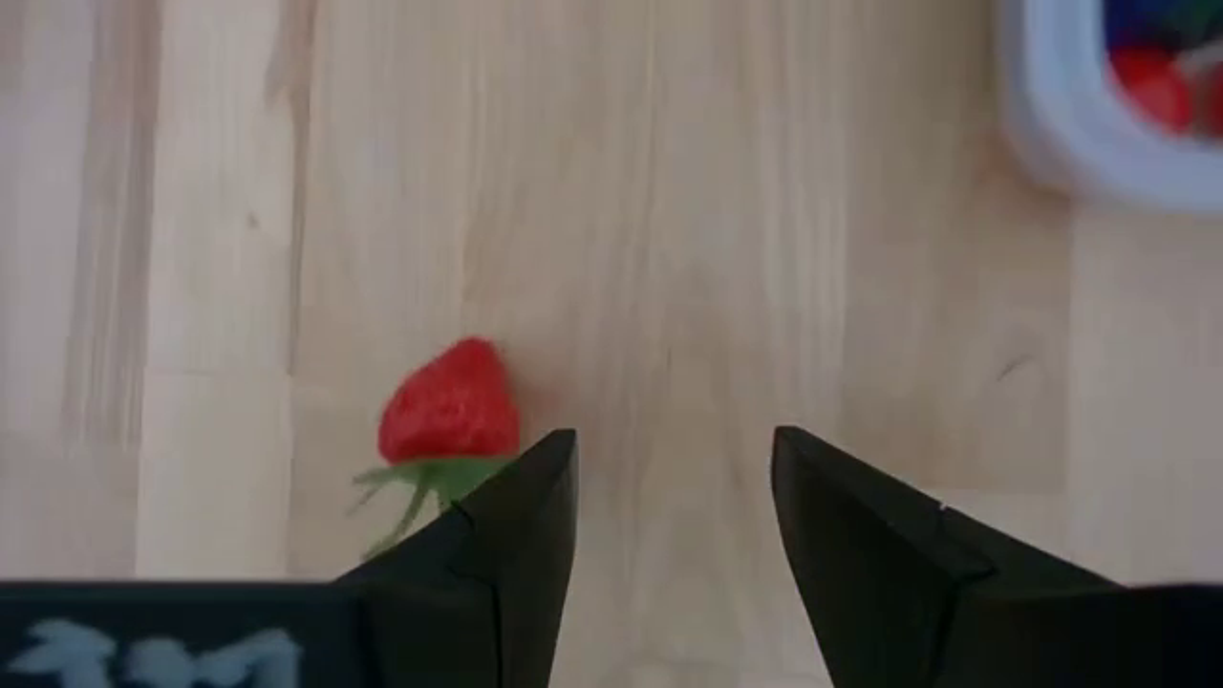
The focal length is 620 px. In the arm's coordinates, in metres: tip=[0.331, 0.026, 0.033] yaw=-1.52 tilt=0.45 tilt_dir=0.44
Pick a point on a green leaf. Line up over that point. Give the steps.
Green leaf: pixel (444, 474)
Going straight down, the gripper lands at: (688, 436)
Error right in the picture ≈ -0.050 m
Error up in the picture ≈ -0.007 m
Picture right, in the arm's axes = (cos(yaw), sin(yaw)) = (cos(-1.52), sin(-1.52)) = (0.051, -0.999)
Picture up, in the arm's axes = (-sin(yaw), cos(yaw)) = (0.999, 0.051)
Move = error right × picture right + error up × picture up = -0.050 × (0.051, -0.999) + (-0.007) × (0.999, 0.051) = (-0.010, 0.050) m
Goal = tip + move = (0.331, 0.026) + (-0.010, 0.050) = (0.321, 0.076) m
Length of the move = √((-0.010)² + 0.050²) = 0.051 m
Lined up already (within 0.02 m)? 0.051 ≥ 0.02, so no
